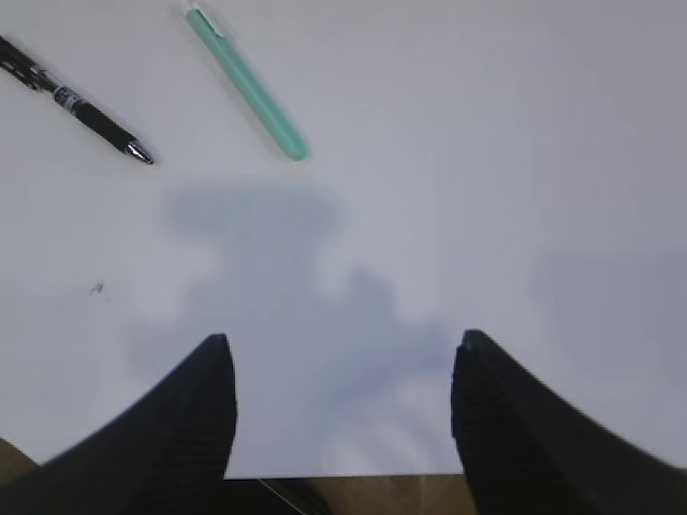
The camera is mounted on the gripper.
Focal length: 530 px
| lateral gap to the green pen near (249, 85) | 1.9 inches to the left. |
| the green pen near (249, 85) depth (from camera) | 12.1 inches. |
